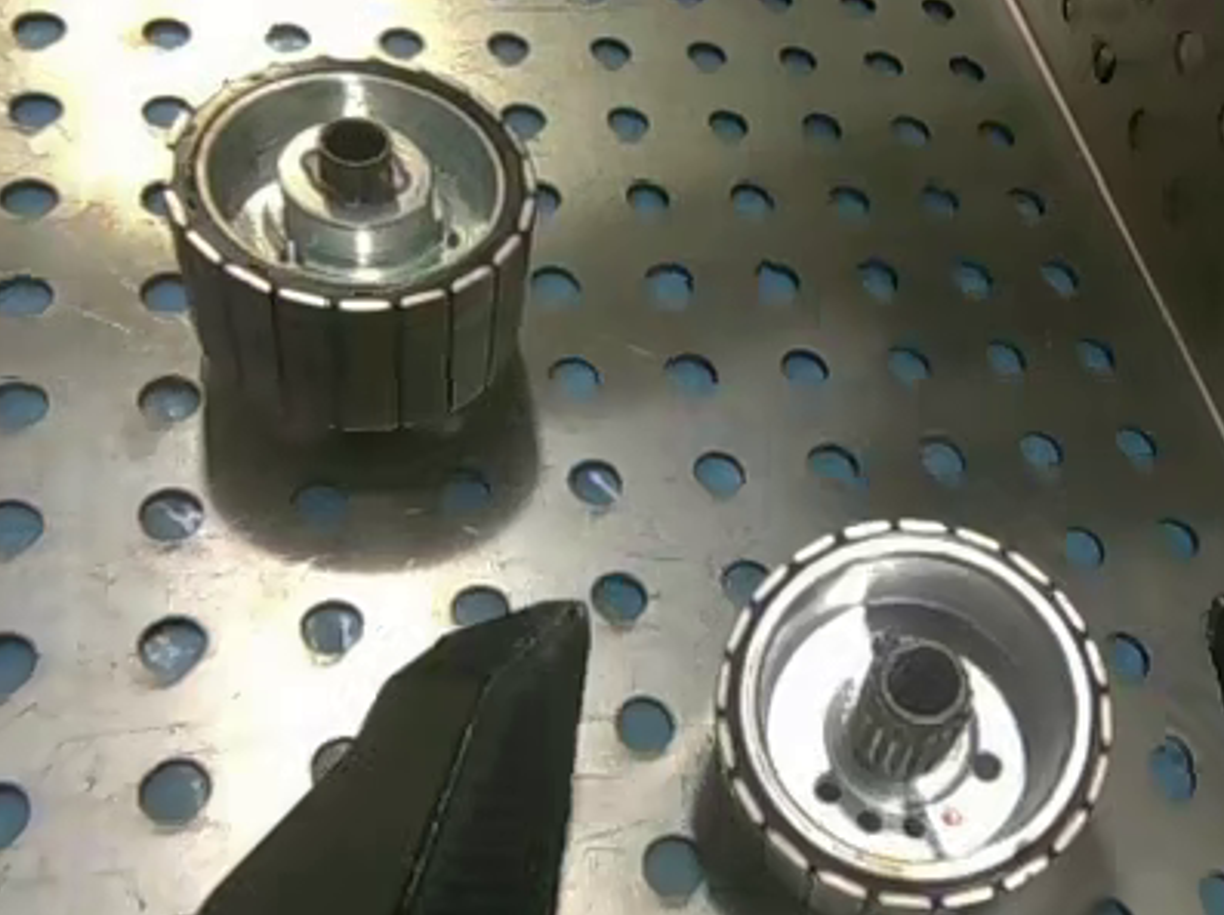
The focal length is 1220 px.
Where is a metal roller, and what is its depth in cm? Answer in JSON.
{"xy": [349, 201], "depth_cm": 12.3}
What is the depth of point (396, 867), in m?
0.065
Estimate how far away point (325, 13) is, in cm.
17.4
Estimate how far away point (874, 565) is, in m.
0.122
